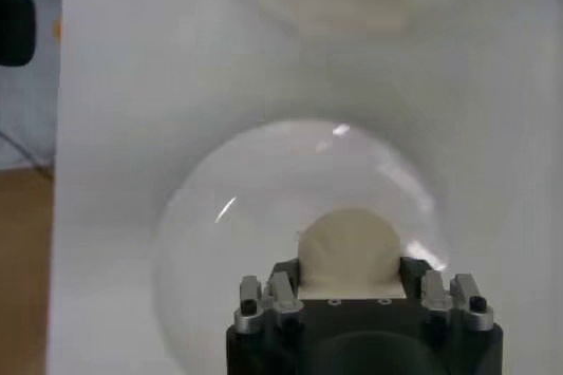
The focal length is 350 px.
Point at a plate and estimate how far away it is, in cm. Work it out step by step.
Location: (222, 241)
Opposite edges: (155, 290), (412, 168)
Size in the image = √((412 − 155)² + (290 − 168)²) = 284 px
True size ≈ 29.3 cm
Depth = focal length × true size / size in the image = 350 × 29.3 / 284 = 36.1 cm
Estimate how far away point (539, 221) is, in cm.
46.5
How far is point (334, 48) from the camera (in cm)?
39.5
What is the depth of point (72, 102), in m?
0.330
